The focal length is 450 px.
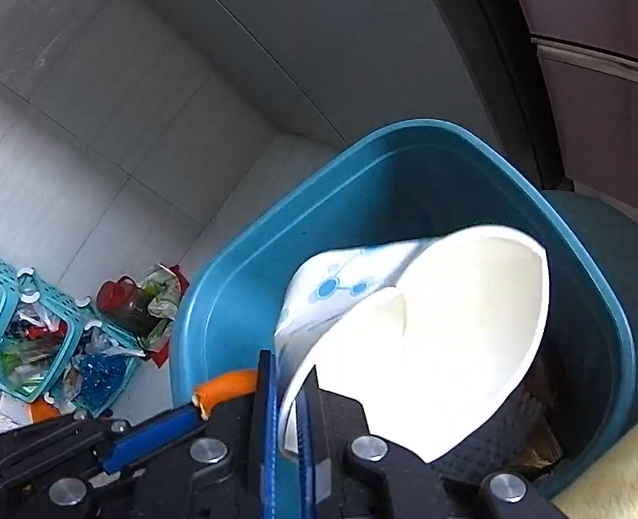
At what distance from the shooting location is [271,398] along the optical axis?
0.099m

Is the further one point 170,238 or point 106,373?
point 170,238

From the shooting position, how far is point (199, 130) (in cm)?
134.9

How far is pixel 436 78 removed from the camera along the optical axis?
2.015ft

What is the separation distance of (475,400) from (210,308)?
16.9cm

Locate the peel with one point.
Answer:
(231, 385)

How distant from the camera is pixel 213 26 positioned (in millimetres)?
948

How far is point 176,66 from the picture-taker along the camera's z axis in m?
1.205

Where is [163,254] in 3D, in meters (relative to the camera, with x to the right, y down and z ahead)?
(-0.531, -0.018, 1.468)

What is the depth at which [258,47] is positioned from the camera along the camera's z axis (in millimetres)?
918

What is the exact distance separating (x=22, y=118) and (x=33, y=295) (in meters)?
0.501

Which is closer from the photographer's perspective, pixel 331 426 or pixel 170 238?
pixel 331 426

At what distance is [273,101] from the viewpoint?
48.08 inches

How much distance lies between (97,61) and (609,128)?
122.3 cm

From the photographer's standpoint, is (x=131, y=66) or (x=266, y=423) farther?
(x=131, y=66)

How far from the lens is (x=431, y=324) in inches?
6.24

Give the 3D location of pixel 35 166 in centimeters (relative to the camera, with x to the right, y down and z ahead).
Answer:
(-80.5, -26.8, 107.8)

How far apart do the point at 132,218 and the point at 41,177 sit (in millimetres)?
334
